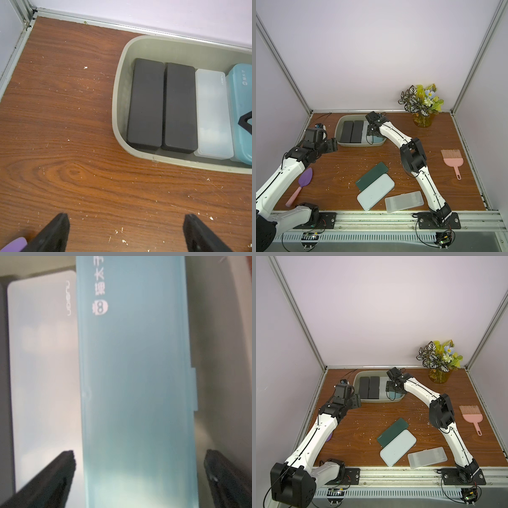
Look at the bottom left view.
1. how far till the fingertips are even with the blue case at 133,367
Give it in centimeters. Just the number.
2.7
